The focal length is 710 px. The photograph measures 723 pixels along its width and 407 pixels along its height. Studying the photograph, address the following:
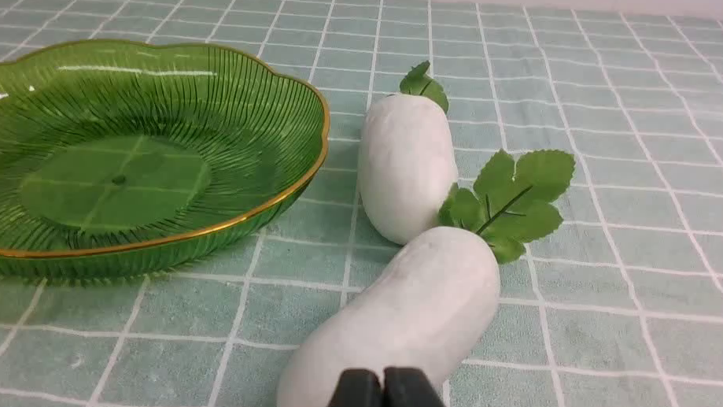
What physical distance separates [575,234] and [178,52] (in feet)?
0.92

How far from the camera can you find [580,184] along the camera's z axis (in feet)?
1.47

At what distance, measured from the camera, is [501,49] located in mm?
636

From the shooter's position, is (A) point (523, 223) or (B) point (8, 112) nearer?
(A) point (523, 223)

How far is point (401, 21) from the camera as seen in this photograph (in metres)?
0.68

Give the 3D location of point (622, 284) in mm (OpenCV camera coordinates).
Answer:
(134, 42, 366)

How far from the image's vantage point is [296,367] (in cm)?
25.9

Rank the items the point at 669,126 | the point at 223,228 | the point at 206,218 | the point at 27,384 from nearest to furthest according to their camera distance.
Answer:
1. the point at 27,384
2. the point at 223,228
3. the point at 206,218
4. the point at 669,126

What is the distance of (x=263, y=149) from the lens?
1.462 feet

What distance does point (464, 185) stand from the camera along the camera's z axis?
440mm

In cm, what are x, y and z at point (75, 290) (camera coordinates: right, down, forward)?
(-13.7, 4.2, 34.1)

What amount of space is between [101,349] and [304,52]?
0.36 meters

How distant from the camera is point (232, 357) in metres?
0.31

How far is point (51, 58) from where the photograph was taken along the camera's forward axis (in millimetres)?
473

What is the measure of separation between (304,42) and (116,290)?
34.8 cm

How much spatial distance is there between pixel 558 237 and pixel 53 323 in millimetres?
263

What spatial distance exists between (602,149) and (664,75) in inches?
6.20

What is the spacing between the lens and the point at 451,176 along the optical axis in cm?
36.6

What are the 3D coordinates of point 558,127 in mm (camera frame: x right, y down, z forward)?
(141, -54, 513)

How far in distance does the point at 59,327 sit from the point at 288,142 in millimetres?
172

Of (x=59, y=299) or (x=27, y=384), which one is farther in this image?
(x=59, y=299)

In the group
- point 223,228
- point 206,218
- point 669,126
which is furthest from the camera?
point 669,126
